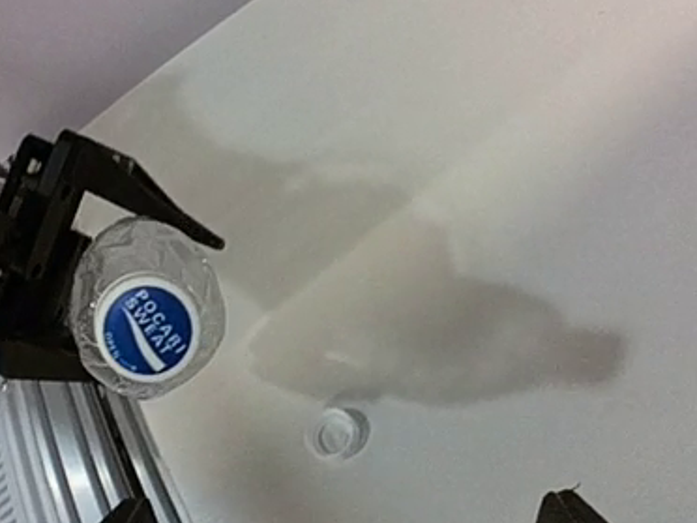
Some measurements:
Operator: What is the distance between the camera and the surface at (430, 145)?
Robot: 19.0 in.
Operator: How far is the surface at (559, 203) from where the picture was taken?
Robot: 16.4 in.
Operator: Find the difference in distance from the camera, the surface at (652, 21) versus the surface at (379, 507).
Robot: 4.4 in.
